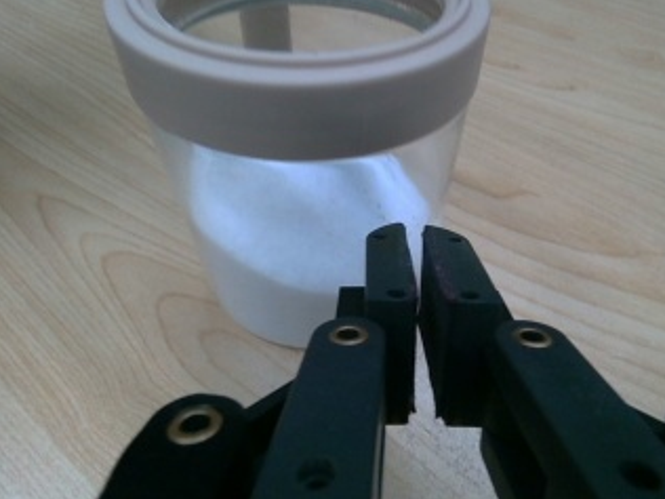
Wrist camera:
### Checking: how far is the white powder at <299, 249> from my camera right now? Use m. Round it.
0.12m.

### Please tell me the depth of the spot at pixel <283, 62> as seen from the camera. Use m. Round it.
Looks like 0.07m.

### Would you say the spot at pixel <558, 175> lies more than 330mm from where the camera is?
no

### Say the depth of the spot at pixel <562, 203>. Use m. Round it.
I'd say 0.18m.

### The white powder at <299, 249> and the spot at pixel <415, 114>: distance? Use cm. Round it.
About 5cm apart.

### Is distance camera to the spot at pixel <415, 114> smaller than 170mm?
yes

